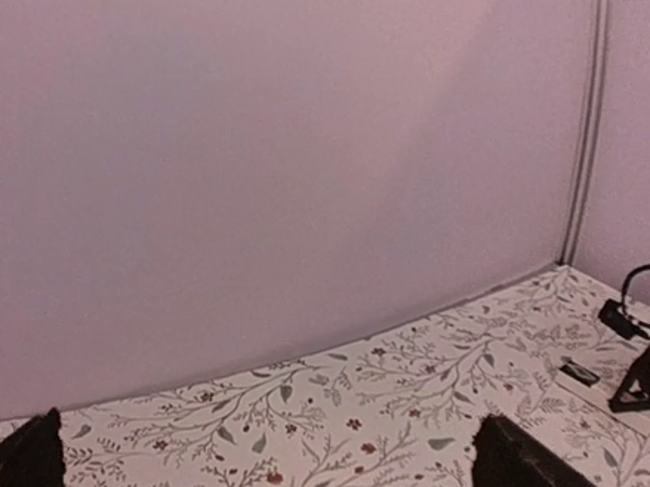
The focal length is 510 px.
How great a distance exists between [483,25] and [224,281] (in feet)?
1.617

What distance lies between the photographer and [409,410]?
57.3 centimetres

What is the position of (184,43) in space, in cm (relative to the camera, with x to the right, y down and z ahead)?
(-13.4, -19.2, 44.6)

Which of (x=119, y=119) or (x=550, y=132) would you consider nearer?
(x=119, y=119)

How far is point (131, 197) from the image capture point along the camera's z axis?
47.5 cm

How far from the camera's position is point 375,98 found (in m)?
0.589

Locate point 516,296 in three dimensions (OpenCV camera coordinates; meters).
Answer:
(0.327, 0.095, 0.826)

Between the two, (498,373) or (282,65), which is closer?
(282,65)

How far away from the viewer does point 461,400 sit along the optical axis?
1.934ft

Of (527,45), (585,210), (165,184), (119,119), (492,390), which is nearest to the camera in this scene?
(119,119)

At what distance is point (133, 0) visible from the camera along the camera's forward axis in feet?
1.326

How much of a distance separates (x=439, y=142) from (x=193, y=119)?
34.9cm

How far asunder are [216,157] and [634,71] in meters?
0.764

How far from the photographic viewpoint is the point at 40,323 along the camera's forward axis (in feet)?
1.543

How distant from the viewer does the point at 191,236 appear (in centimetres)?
52.8

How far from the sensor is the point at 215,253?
552 mm

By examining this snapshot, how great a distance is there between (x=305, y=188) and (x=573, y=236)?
659 millimetres

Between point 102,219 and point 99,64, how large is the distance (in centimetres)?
15.4

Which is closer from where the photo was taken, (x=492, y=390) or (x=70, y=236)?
(x=70, y=236)

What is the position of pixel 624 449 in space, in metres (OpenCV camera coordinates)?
(0.354, 0.246, 0.496)

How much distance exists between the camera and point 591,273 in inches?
37.32

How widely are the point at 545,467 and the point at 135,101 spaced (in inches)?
18.07

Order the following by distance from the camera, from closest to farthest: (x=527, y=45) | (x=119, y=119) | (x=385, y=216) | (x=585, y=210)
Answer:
(x=119, y=119), (x=385, y=216), (x=527, y=45), (x=585, y=210)
